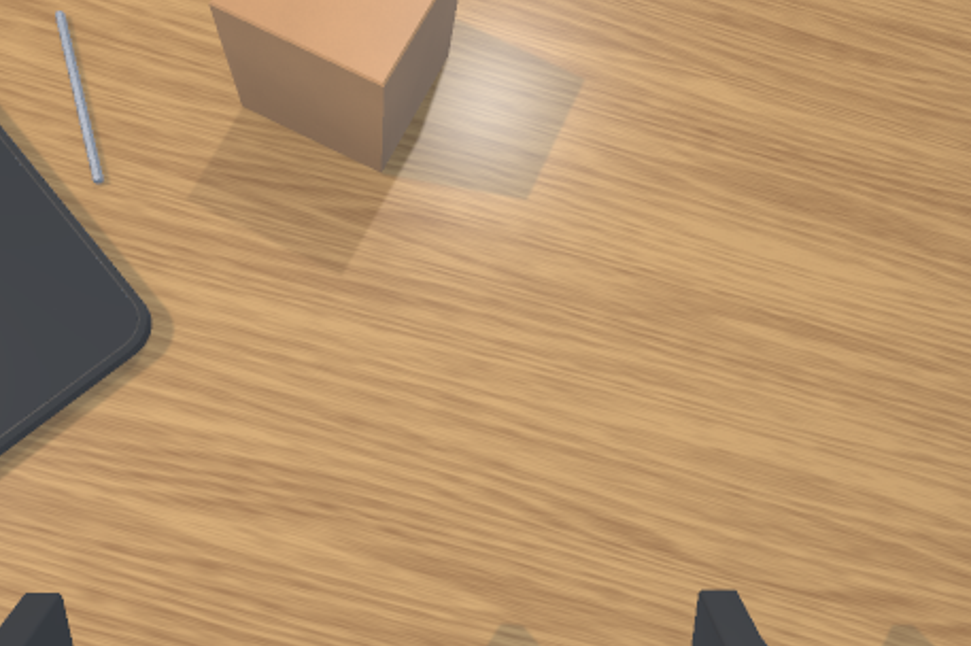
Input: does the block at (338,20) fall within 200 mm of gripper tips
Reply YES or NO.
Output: YES
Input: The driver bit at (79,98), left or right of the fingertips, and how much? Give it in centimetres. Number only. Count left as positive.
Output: 10.5
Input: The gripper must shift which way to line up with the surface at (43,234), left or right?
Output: left
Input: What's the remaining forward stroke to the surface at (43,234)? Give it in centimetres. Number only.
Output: 11.2
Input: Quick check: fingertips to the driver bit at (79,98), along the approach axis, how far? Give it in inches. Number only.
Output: 5.7
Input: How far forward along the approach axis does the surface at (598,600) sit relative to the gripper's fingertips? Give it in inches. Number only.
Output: 2.9
